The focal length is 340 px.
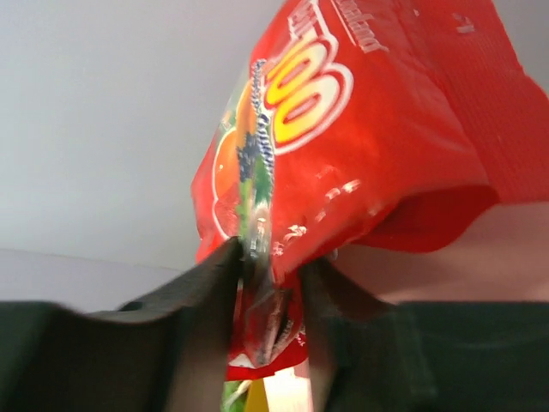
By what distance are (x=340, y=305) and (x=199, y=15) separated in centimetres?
30.6

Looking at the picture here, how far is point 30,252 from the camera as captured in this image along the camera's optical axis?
717 mm

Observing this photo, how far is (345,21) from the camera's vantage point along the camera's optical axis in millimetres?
103

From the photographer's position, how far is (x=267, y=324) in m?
0.12

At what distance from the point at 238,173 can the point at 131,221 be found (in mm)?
565

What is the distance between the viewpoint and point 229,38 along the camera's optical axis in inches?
12.77

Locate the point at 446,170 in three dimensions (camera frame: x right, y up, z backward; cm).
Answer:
(4.1, 0.8, -8.2)

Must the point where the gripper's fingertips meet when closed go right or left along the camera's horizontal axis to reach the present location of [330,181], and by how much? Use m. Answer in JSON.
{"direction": "right", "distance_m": 0.019}

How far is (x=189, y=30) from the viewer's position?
0.31 m

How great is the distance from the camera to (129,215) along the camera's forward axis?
61.8 cm

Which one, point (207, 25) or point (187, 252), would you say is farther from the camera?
point (187, 252)

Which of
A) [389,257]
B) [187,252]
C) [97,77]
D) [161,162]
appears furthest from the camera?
[187,252]

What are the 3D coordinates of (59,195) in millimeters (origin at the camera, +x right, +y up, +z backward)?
(-361, 14, -544)

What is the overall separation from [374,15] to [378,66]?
22 millimetres

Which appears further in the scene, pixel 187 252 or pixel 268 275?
pixel 187 252

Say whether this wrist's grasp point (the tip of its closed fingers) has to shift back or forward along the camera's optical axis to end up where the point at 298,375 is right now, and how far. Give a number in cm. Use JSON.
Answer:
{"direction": "forward", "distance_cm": 2.8}

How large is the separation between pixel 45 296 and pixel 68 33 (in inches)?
23.93

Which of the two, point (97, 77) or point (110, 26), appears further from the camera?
point (97, 77)

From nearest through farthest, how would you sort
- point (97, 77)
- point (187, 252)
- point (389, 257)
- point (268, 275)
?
point (268, 275), point (389, 257), point (97, 77), point (187, 252)

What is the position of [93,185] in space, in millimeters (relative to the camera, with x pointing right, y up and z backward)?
(-293, 29, -524)

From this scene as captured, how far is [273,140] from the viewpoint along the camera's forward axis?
110 mm

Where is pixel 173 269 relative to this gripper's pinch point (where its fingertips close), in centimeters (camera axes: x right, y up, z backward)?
(-27.9, -15.6, -74.4)

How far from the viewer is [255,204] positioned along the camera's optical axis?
11.9 centimetres

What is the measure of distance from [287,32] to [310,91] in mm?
31

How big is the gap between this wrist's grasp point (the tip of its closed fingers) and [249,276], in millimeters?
29

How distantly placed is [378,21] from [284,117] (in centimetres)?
4.0

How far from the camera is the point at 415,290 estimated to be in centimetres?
14.0
